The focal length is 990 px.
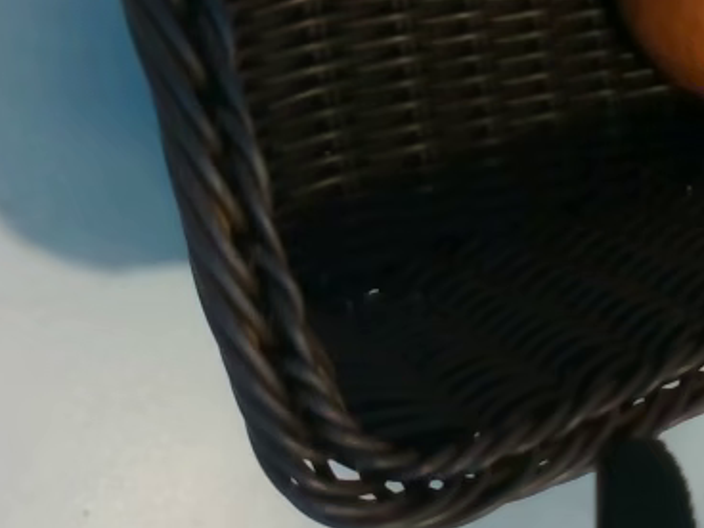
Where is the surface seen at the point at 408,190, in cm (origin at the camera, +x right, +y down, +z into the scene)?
(0.8, -1.1, 14.6)

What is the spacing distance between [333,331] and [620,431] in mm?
41

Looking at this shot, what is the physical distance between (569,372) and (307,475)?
34 mm

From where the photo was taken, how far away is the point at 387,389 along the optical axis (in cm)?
12.3

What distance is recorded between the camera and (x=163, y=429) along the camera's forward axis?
0.476 feet

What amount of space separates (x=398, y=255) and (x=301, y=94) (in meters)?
0.03

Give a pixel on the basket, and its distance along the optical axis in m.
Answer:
(205, 102), 0.099 m

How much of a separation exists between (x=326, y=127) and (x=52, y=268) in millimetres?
41

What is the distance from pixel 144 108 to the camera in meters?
0.13

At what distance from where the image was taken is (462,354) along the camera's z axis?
0.422 feet

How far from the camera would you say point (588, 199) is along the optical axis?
154 millimetres

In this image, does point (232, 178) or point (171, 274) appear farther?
point (171, 274)

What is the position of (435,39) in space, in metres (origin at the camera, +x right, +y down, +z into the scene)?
(0.012, -0.033, 0.142)

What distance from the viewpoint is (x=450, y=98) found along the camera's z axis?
145mm

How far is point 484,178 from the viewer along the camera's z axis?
14.9 cm

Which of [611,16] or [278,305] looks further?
[611,16]

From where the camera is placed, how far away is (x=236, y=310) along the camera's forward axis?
0.341 ft
